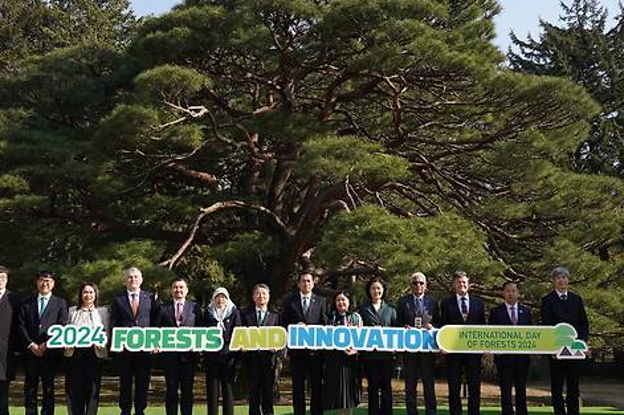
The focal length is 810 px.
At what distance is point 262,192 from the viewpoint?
1634 centimetres

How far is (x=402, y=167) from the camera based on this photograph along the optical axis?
38.2ft

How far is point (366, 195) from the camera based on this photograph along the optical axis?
1405 centimetres

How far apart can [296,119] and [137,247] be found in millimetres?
3270

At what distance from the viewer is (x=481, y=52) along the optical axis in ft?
44.7

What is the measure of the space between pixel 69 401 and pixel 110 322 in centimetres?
80

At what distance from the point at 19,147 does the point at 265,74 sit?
4440 mm

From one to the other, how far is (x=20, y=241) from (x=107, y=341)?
843 cm

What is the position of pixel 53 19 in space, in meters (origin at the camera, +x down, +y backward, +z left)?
(-7.29, -31.30, 10.01)

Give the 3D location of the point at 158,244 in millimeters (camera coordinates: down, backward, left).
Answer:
(632, -13768, 2619)

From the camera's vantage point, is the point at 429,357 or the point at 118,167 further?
the point at 118,167

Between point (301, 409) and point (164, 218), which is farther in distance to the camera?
point (164, 218)

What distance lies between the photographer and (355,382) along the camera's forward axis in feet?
25.4

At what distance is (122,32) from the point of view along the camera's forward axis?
31.0 meters

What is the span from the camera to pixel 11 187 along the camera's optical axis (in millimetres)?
13862

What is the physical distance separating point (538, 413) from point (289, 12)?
6.93m

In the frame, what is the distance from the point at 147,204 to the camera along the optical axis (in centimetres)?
1417

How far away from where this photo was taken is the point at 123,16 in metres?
32.4

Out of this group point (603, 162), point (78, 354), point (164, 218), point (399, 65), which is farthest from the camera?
point (603, 162)

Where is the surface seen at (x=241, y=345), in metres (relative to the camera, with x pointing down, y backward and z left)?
(1.29, -7.58, 0.66)

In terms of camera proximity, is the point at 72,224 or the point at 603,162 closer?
the point at 72,224

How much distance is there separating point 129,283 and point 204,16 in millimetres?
6264

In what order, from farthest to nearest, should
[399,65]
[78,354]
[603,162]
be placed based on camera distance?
1. [603,162]
2. [399,65]
3. [78,354]
